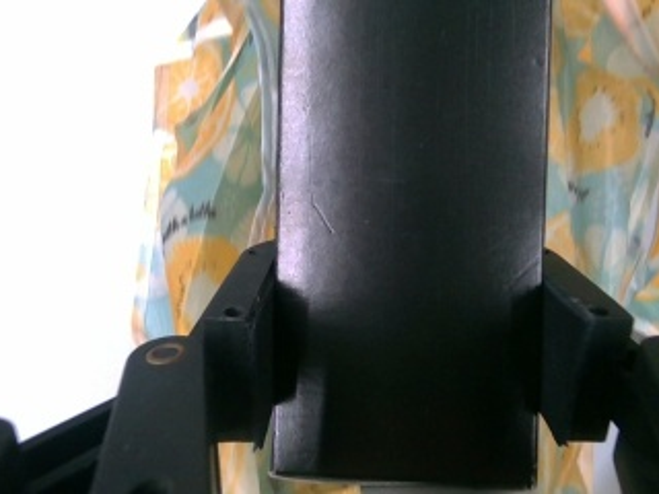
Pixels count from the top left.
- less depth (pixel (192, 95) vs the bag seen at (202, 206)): the bag seen at (202, 206)
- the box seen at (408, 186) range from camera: 0.08 metres
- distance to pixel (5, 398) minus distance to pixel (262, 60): 0.12 metres
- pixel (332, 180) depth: 0.08 metres
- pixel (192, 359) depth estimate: 0.07 metres
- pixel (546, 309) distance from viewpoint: 0.08 metres
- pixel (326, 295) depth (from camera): 0.08 metres
